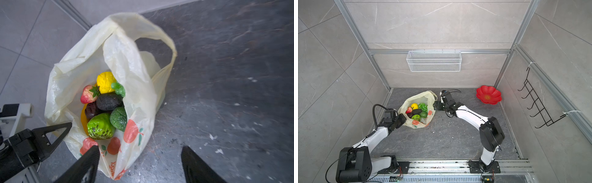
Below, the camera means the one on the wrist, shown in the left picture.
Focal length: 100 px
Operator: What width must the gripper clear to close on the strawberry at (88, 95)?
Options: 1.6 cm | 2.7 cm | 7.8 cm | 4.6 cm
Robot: 4.6 cm
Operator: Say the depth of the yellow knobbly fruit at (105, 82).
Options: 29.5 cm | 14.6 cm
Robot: 29.5 cm
